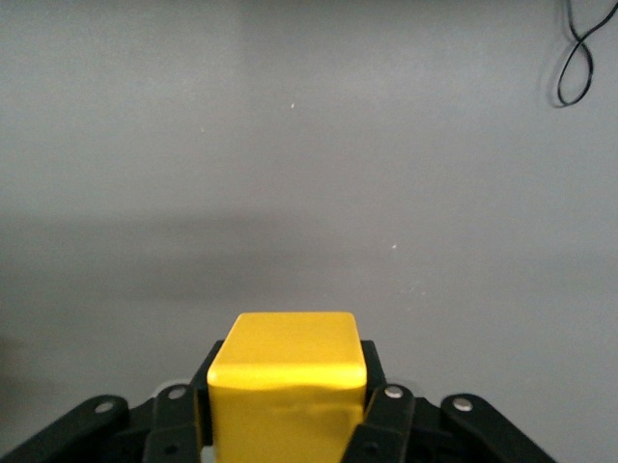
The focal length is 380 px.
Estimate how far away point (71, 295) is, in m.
0.563
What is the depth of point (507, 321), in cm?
55.6
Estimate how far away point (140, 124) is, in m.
0.483
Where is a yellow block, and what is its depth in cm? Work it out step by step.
Pixel: (288, 371)
Opposite edges: (209, 387), (365, 387)
Apparent span = 365 − 209 = 156 px
True span ≈ 4.8 cm
Depth = focal length × true span ÷ apparent span = 380 × 4.8 ÷ 156 = 11.7 cm
